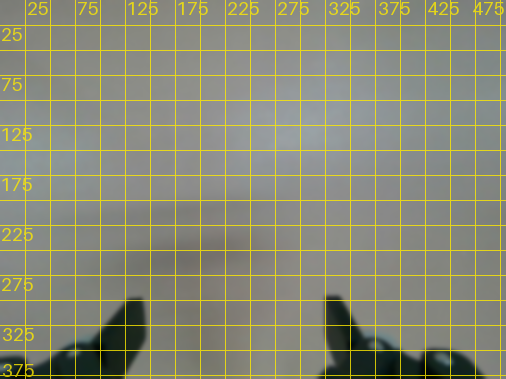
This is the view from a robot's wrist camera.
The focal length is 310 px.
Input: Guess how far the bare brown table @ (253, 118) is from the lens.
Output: Somewhere near 58.1 cm.
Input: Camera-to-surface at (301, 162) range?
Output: 58.8 cm, roughly.
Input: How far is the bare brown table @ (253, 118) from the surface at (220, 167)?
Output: I'd say 11.1 cm.
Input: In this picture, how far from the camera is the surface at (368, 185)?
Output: Somewhere near 59.0 cm.
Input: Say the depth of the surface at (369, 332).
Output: The depth is 61.7 cm.
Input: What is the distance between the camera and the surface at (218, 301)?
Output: The surface at (218, 301) sits about 61.9 cm away.
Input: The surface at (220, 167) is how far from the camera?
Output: It's 59.1 cm away.
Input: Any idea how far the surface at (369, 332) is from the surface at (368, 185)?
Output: Somewhere around 30.2 cm.
